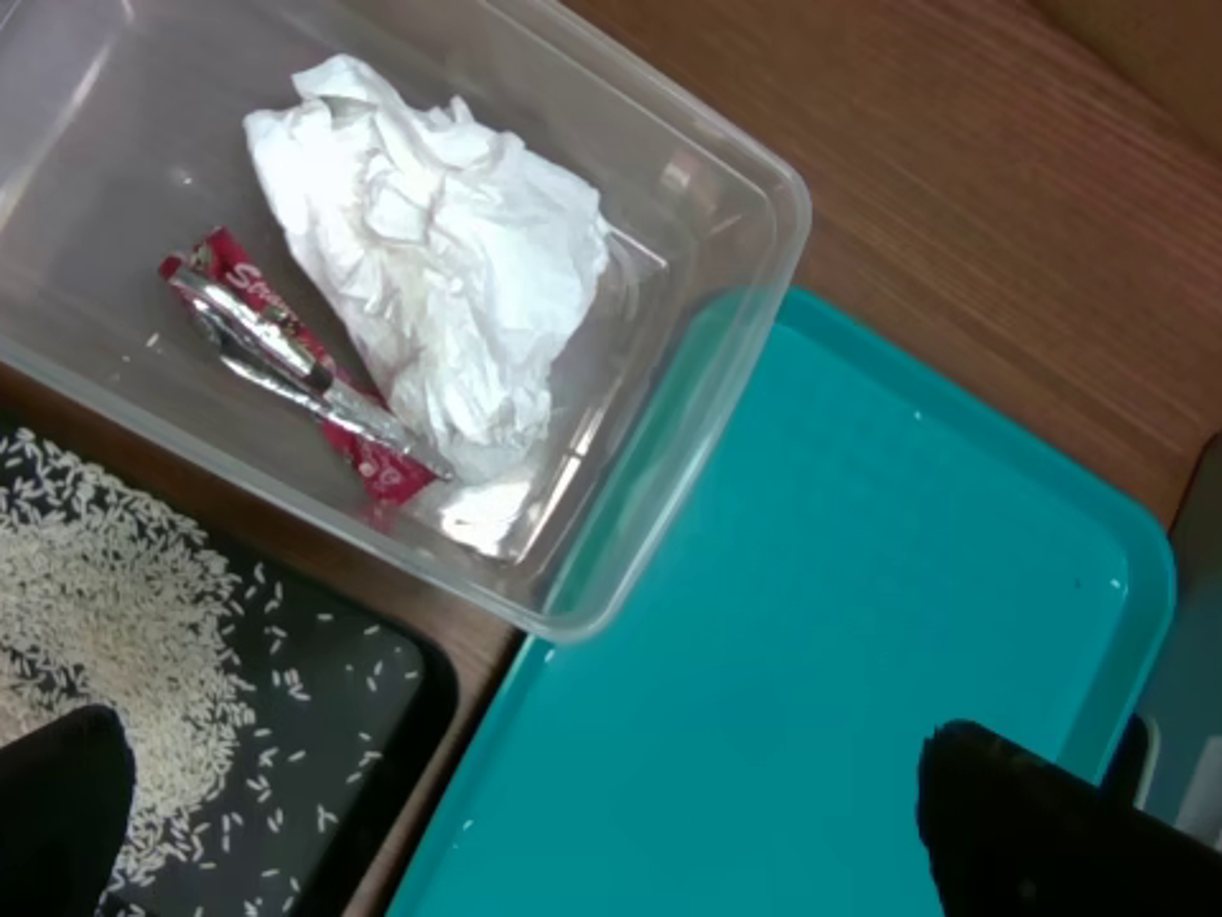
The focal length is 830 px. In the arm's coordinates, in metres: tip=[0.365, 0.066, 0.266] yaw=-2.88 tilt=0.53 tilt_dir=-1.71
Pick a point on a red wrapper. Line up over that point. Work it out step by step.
Red wrapper: at (393, 475)
Spot straight below the gripper: (406, 578)
Error right in the picture ≈ 0.000 m
Error up in the picture ≈ 0.034 m
Picture right, in the arm's axes = (cos(yaw), sin(yaw)) = (cos(-2.88), sin(-2.88)) = (-0.966, -0.259)
Picture up, in the arm's axes = (-sin(yaw), cos(yaw)) = (0.259, -0.966)
Move = error right × picture right + error up × picture up = 0.000 × (-0.966, -0.259) + 0.034 × (0.259, -0.966) = (0.009, -0.033) m
Target = tip + move = (0.365, 0.066) + (0.009, -0.033) = (0.374, 0.033) m
Length of the move = √(0.009² + (-0.033)²) = 0.034 m
Lined up before the move (within 0.02 m)? 0.034 ≥ 0.02, so no
